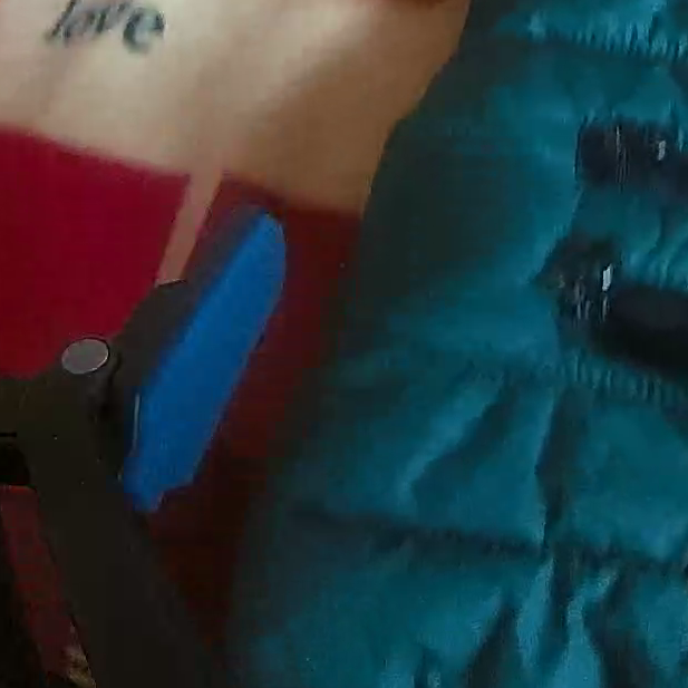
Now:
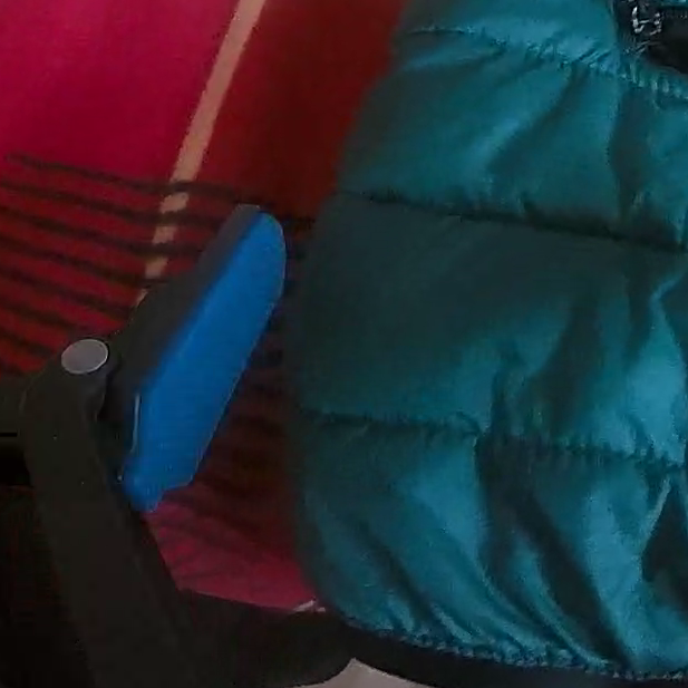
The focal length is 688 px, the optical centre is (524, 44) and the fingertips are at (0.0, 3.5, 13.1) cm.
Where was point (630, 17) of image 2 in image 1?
[574, 307]
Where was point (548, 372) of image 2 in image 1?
[467, 671]
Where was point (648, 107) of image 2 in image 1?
[583, 421]
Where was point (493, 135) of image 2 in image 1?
[419, 454]
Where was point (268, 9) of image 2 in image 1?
[204, 235]
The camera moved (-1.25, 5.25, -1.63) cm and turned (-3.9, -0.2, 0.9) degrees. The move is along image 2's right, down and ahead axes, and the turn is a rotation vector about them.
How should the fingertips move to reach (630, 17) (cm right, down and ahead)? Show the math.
In image 1: (574, 307)
Lens distortion: large, but it mostly cancels out here
Without the rotation = (574, 307) rotated by (3.9, 0.2, -0.9) degrees = (579, 254)
Disparity in y = 254 - 17 = 237 px
Pixels from centre = 254 - 44 = 210 px
Depth = (focal length * move down - pixels from centre * move ahead) / disparity = (688 * 5.25 - 210 * (-1.63)) / 237 = (3612 - (-342.3)) / 237 = 3954.3 / 237 = 16.7 cm
Right of the camera = (x - centre x) * depth / focal length = (630 - 524) * 16.7 / 688 = 2.6 cm
Down from the camera = (y - centre y) * depth / focal length = (17 - 44) * 16.7 / 688 = -0.7 cm
From the fingertips = (right, down, depth) - fingertips = (2.6, -0.7, 16.7) - (0.0, 3.5, 13.1) = (2.6, -4.2, 3.6) cm
If I closed now, would that point be between the fingertips? no
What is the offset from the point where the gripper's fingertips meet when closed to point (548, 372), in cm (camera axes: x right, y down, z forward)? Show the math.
In image 1: (467, 671)
Lens distortion: too large to triangulate
Estimated depth ≈ 11.0 cm
Right of the camera ≈ 0.4 cm
Down from the camera ≈ 5.7 cm
From the fingertips = (right, down, depth) - fingertips = (0.4, 5.7, 11.0) - (0.0, 3.5, 13.1) = (0.4, 2.2, -2.1) cm
If I closed now, would that point be between the fingertips? maybe
